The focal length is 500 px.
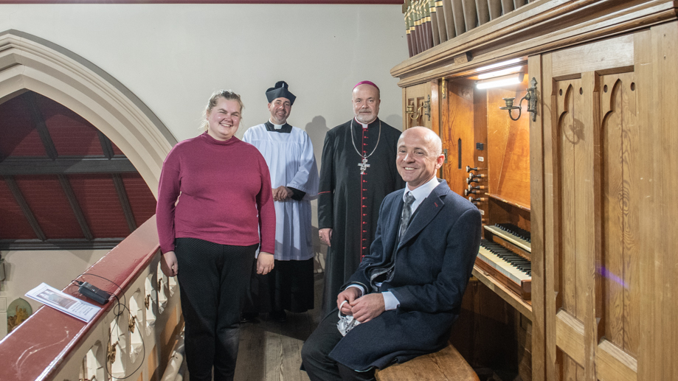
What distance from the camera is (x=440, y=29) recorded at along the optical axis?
8.89 ft

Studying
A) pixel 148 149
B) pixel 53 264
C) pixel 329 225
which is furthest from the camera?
pixel 53 264

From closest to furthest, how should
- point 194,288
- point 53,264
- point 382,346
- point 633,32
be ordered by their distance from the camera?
point 633,32 → point 382,346 → point 194,288 → point 53,264

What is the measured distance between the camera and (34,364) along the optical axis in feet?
4.05

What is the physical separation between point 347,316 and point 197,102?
3.30 metres

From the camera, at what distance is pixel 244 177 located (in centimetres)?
229

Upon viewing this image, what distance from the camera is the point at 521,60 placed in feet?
6.23

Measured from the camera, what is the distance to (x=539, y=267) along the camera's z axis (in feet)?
5.97

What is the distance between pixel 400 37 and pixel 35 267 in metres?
6.01

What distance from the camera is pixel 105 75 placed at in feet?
15.0

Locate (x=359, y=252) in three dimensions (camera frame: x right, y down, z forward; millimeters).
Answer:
(127, 380, 3074)

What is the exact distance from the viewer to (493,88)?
268 cm

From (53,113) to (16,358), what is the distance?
570 cm

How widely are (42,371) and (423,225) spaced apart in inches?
50.1

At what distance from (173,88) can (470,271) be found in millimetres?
3694

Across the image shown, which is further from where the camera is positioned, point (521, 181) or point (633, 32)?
point (521, 181)

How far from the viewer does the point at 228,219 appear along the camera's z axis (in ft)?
7.37

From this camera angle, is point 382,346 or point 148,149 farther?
point 148,149

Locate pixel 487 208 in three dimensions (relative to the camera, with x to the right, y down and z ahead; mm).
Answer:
(812, 97, 2748)

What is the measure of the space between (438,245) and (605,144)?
658 millimetres

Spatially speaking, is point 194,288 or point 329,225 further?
point 329,225

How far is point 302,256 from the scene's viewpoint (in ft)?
11.8

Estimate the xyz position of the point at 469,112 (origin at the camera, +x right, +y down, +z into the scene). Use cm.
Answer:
(71, -43, 274)
